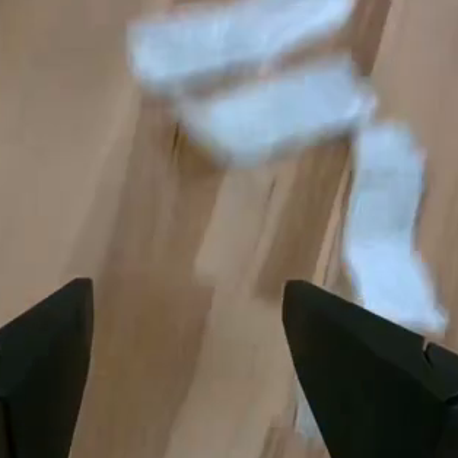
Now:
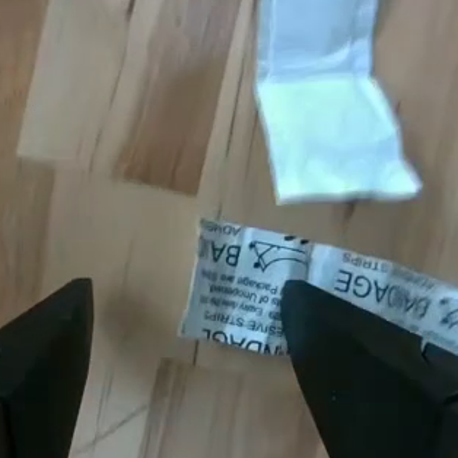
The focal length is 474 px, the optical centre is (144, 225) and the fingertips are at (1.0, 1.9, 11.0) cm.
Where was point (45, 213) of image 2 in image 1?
[205, 316]
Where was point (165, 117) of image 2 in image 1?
[285, 264]
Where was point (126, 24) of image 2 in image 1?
[266, 206]
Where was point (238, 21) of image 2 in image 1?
[332, 214]
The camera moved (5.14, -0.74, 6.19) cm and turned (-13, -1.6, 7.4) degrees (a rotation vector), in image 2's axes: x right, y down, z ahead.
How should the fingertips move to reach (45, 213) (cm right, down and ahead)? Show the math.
In image 1: (205, 316)
Lens distortion: small
Corrected for the turn = (205, 316) rotated by (13, 1.6, -7.4) degrees = (222, 198)
Shift in x = 222 - 45 = 177 px
Pixels from centre = 222 - 144 = 78 px
Depth = (focal length * move right - pixels from centre * move ahead) / shift = (474 * 5.14 - 78 * 6.19) / 177 = (2436.36 - 482.82) / 177 = 1953.54 / 177 = 11.0 cm
Right of the camera = (x - centre x) * depth / focal length = (45 - 144) * 11.0 / 474 = -2.3 cm
Down from the camera = (y - centre y) * depth / focal length = (213 - 225) * 11.0 / 474 = -0.3 cm
Offset = (right, down, depth) - fingertips = (-2.3, -0.3, 11.0) - (1.0, 1.9, 11.0) = (-3.3, -2.2, 0.0) cm
Between the fingers? no
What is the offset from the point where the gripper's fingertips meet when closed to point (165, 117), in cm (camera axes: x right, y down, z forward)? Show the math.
In image 1: (285, 264)
Lens distortion: small
Corrected for the turn = (285, 264) rotated by (13, 1.6, -7.4) degrees = (298, 136)
Shift in x = 298 - 165 = 133 px
Pixels from centre = 298 - 144 = 154 px
Depth = (focal length * move right - pixels from centre * move ahead) / shift = (474 * 5.14 - 154 * 6.19) / 133 = (2436.36 - 953.26) / 133 = 1483.1 / 133 = 11.2 cm
Right of the camera = (x - centre x) * depth / focal length = (165 - 144) * 11.2 / 474 = 0.5 cm
Down from the camera = (y - centre y) * depth / focal length = (117 - 225) * 11.2 / 474 = -2.6 cm
Offset = (right, down, depth) - fingertips = (0.5, -2.6, 11.2) - (1.0, 1.9, 11.0) = (-0.5, -4.5, 0.2) cm
Between the fingers? no
